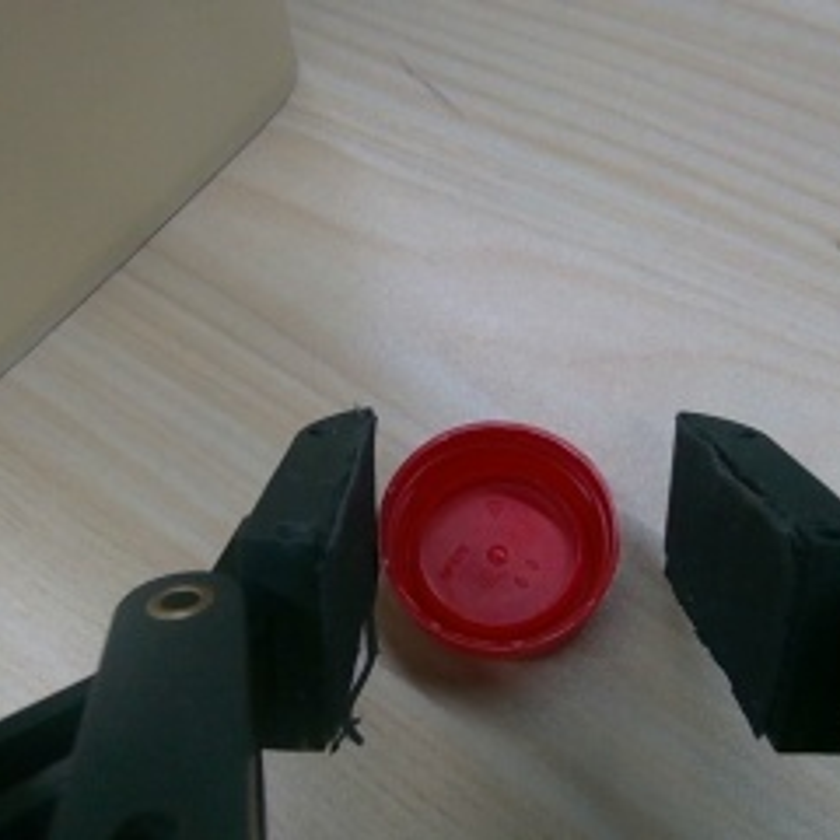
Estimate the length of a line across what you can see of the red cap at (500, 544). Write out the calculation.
Physical size ≈ 3.2 cm
Endpoints: (500, 425), (500, 656)
Apparent size = 656 - 425 = 231 px
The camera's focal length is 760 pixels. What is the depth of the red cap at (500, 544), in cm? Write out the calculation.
Distance from the camera = focal length · physical size / apparent size = 760 · 3.2 / 231 = 10.5 cm
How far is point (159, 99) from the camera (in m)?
0.132
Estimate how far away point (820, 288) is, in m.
0.135
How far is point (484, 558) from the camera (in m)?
0.112
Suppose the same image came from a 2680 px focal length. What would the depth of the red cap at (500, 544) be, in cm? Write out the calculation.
Distance from the camera = focal length · physical size / apparent size = 2680 · 3.2 / 231 = 37.1 cm
